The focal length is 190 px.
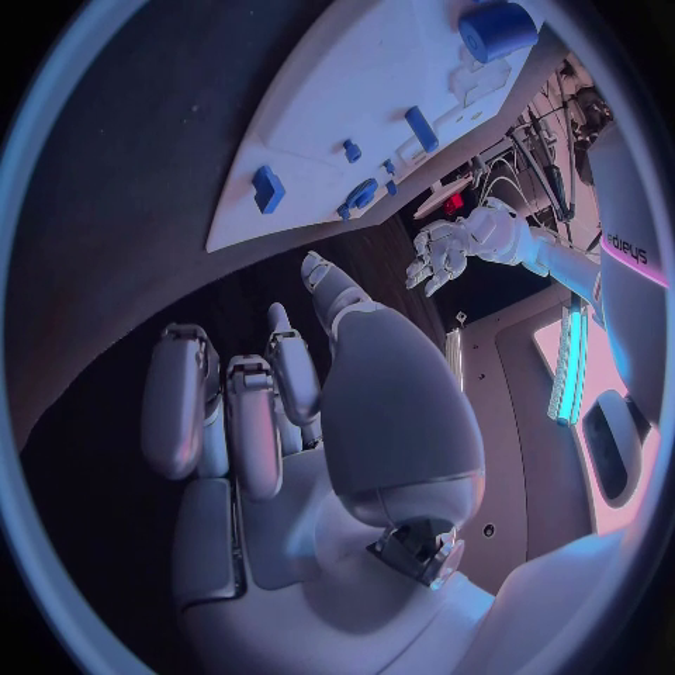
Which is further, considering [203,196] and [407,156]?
[407,156]

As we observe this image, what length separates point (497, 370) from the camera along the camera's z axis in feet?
5.335

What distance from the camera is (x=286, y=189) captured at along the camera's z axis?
0.165 metres

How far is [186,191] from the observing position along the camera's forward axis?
9.2 cm

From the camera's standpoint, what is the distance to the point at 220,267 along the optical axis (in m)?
0.216

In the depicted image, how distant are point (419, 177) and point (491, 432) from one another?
5.733ft

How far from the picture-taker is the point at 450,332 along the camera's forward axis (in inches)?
104.55

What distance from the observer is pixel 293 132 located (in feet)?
0.299

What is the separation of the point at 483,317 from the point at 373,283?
240.9 cm

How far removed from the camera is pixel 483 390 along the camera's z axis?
1597 mm

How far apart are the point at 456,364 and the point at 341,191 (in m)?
2.496

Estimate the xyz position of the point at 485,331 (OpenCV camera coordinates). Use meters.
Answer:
(2.174, -0.067, 2.172)

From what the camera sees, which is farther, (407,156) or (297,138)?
(407,156)

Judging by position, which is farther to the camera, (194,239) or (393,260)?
(393,260)

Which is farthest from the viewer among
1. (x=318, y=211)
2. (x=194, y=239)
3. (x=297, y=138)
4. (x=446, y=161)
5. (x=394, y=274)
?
(x=394, y=274)

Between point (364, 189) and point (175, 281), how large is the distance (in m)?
0.280

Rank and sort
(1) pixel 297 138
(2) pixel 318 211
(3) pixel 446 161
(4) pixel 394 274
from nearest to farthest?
(1) pixel 297 138 → (2) pixel 318 211 → (3) pixel 446 161 → (4) pixel 394 274

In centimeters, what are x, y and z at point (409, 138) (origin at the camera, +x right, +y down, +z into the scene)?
(10.7, -21.9, 19.4)

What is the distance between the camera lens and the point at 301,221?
261 mm

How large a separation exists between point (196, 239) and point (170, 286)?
60 millimetres

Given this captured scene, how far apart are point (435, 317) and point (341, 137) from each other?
2.731 metres

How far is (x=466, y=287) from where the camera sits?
2.405 m

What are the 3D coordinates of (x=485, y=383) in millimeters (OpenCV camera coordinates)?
(1652, 398, 1628)
